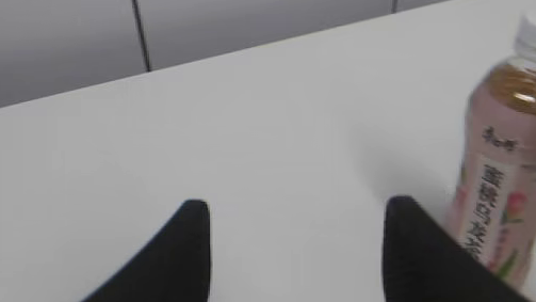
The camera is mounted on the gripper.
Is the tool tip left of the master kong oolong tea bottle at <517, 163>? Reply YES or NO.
YES

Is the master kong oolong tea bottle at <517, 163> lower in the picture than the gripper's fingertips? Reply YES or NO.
NO

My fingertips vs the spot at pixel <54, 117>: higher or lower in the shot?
lower

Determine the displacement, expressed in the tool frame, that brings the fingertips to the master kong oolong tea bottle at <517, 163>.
12.7cm to the right; 7.5cm down; 16.3cm forward

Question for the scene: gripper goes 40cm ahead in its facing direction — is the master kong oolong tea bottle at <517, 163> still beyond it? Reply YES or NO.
NO

